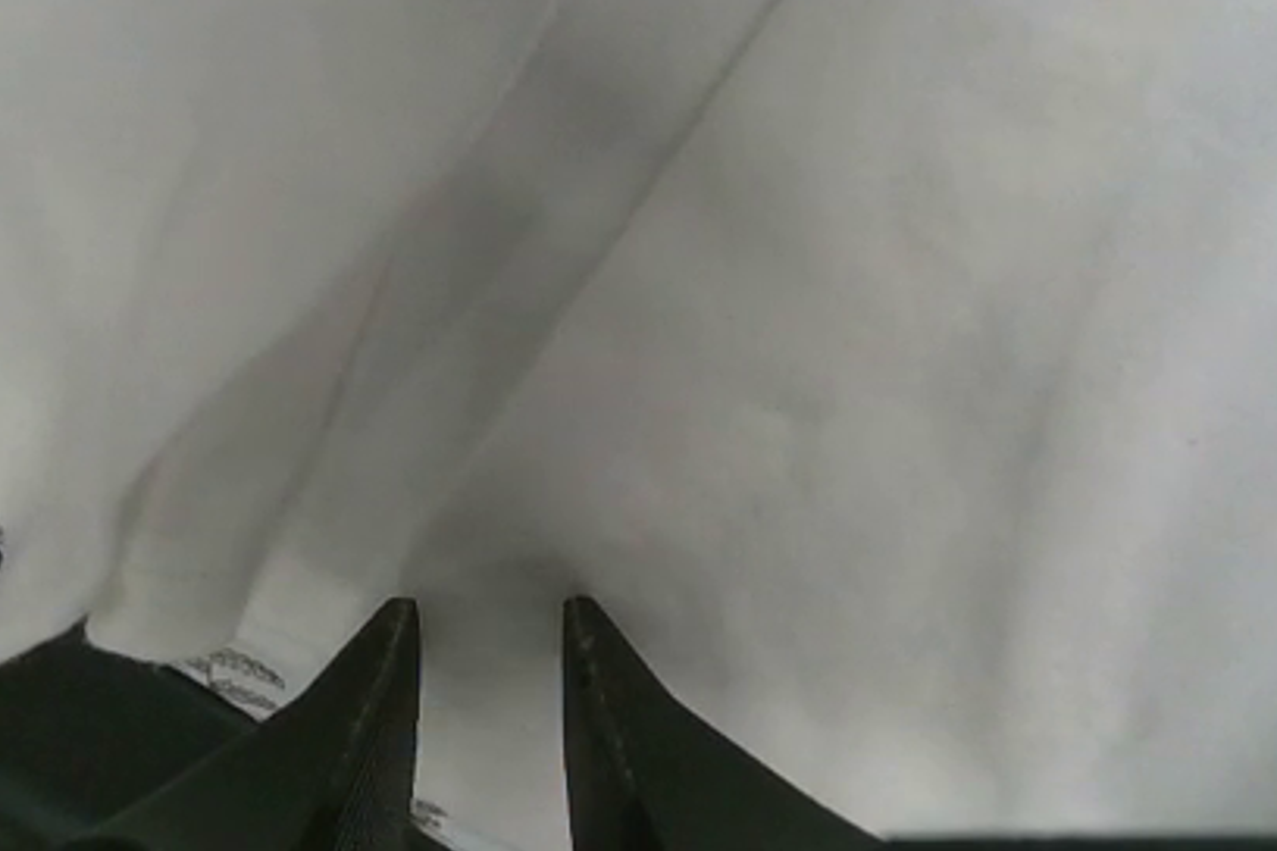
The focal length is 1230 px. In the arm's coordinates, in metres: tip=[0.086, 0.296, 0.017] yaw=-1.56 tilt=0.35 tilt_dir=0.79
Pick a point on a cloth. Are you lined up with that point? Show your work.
Cloth: at (849, 192)
Going straight down, the gripper lands at: (500, 596)
Offset right in the image ≈ 0.034 m
Offset up in the image ≈ 0.058 m
Image right, in the arm's axes = (cos(yaw), sin(yaw)) = (cos(-1.56), sin(-1.56)) = (0.011, -1.000)
Image up, in the arm's axes = (-sin(yaw), cos(yaw)) = (1.000, 0.011)
Move = offset right × image right + offset up × image up = 0.034 × (0.011, -1.000) + 0.058 × (1.000, 0.011) = (0.058, -0.033) m
New position = tip + move = (0.086, 0.296) + (0.058, -0.033) = (0.144, 0.263) m
Distance to move = √(0.058² + (-0.033)²) = 0.067 m
Lined up (within 0.02 m)? 0.067 ≥ 0.02, so no
